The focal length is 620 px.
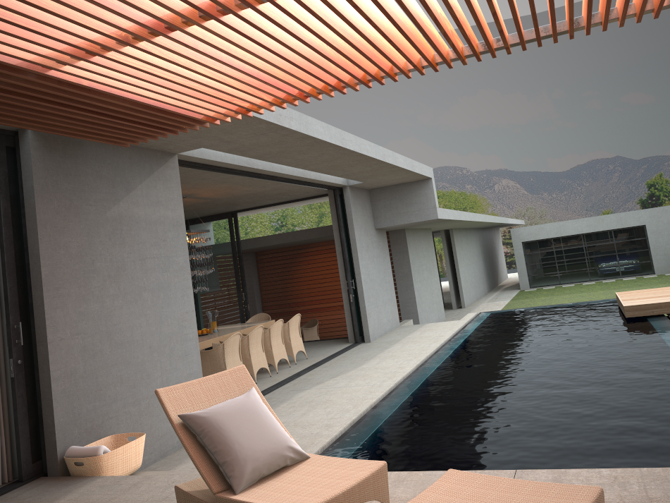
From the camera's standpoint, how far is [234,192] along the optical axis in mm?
11595

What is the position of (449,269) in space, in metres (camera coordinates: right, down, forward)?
(4.29, 0.67, 23.60)

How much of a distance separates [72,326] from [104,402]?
0.80 meters

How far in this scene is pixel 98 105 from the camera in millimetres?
4432

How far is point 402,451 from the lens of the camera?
5.67m

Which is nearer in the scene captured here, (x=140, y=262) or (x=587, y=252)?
(x=140, y=262)

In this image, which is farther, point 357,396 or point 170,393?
point 357,396

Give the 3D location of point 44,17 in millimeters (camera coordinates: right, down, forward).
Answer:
(-1429, -1145, 2956)

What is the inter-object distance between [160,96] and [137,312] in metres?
2.70

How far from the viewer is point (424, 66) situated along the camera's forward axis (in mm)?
4724

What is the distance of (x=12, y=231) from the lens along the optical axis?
5359mm

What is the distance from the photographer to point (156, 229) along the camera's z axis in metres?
6.88

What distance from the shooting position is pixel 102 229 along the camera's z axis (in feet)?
20.0

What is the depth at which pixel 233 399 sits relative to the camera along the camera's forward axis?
3.92m

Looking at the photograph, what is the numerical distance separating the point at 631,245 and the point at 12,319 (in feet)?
87.2

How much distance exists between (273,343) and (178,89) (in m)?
6.92

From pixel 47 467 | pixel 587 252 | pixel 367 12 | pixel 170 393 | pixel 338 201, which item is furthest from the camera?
pixel 587 252

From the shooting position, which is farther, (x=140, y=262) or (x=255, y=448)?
(x=140, y=262)

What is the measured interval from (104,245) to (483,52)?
13.0ft

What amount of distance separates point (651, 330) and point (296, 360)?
19.6 ft

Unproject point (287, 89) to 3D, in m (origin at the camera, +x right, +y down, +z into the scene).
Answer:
(-0.37, -1.26, 4.78)

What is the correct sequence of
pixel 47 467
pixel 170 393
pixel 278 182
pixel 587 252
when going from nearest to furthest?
pixel 170 393 → pixel 47 467 → pixel 278 182 → pixel 587 252

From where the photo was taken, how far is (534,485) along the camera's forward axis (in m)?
2.98
